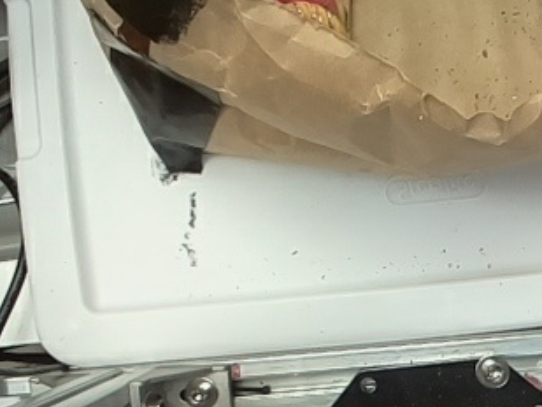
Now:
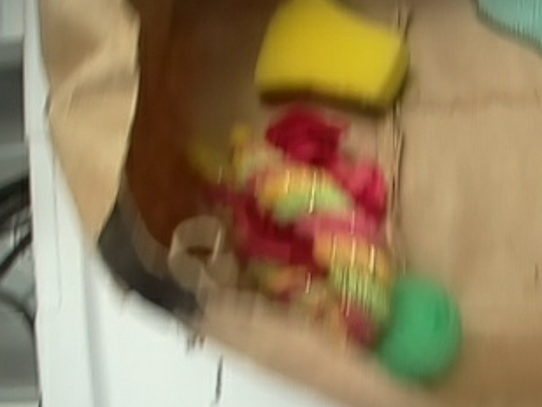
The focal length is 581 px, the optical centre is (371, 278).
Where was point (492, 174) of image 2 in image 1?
[433, 14]
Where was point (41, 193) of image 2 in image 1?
[19, 48]
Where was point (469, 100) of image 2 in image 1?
out of view
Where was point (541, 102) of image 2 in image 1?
out of view
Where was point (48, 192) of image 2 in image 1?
[26, 46]
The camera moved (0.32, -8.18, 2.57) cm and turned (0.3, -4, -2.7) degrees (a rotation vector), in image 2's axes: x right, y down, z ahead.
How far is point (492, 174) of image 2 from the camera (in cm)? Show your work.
In image 1: (433, 14)
Lens distortion: small
With the camera's turn undone = (433, 14) rotated by (-0.3, 4, 2.7) degrees = (487, 19)
Disparity in y = 19 − 174 = -155 px
Pixels from centre = 19 − 278 = -259 px
Depth = (focal length × move down − pixels from centre × move ahead) / disparity = (581 × (-8.18) − (-259) × 2.57) / (-155) = (-4752.58 − (-665.63)) / (-155) = -4086.95 / (-155) = 26.4 cm
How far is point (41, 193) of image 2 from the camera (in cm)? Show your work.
In image 1: (19, 48)
Lens distortion: too large to triangulate
Depth by eye ≈ 26.4 cm
